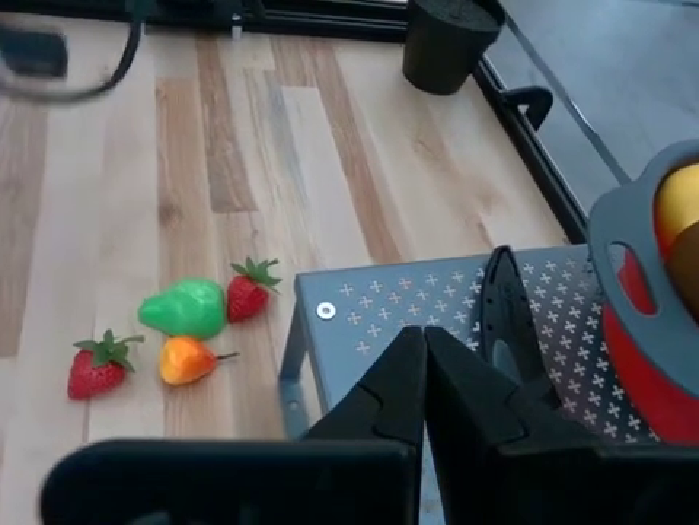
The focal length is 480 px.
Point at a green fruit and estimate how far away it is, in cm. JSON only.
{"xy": [185, 311], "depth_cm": 33.7}
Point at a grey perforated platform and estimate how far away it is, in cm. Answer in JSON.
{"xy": [357, 305], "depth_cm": 23.7}
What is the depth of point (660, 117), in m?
2.481
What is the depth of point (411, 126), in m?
0.555
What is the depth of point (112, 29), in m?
0.524
